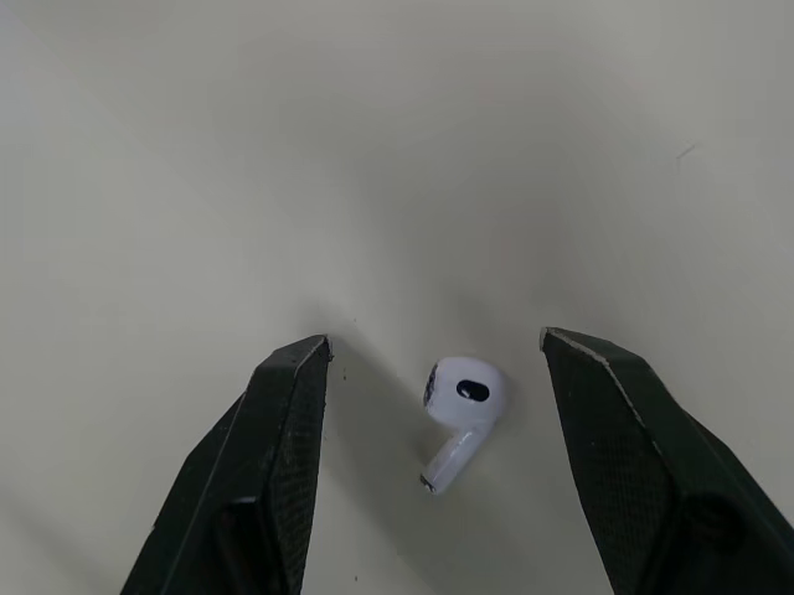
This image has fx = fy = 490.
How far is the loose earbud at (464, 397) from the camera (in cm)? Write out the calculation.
True size ~ 2.4 cm
Edge pixels: (464, 468), (465, 358)
Size in pixels = sqrt((465 - 464)**2 + (468 - 358)**2) = 110 px
Depth = focal length * true size / size in pixels = 490 * 2.4 / 110 = 10.7 cm
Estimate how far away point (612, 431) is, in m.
0.07
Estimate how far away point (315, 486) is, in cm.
8.2
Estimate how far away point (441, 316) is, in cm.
10.4
